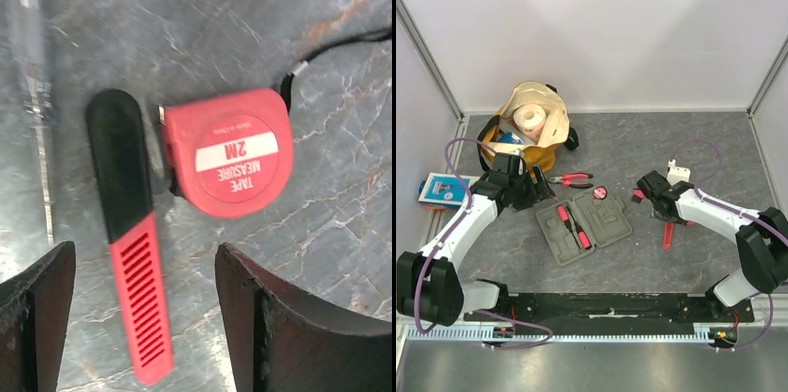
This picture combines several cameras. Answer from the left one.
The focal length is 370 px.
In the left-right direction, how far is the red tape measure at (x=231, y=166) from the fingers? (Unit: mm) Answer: 40mm right
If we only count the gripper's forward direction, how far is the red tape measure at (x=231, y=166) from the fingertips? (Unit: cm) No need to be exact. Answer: 4cm
